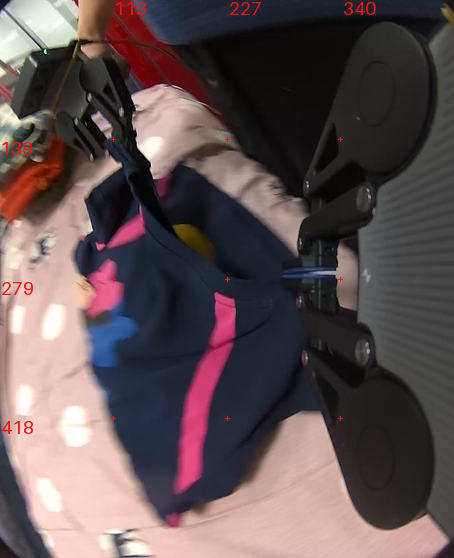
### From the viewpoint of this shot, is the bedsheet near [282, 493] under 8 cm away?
no

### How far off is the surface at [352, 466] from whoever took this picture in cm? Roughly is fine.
around 6 cm

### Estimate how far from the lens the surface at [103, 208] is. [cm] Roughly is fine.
around 33 cm

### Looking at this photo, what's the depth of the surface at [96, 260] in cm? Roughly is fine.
around 36 cm

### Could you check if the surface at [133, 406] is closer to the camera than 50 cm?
yes

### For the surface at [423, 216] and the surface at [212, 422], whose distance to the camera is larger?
the surface at [212, 422]

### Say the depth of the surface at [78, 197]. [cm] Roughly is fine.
around 50 cm

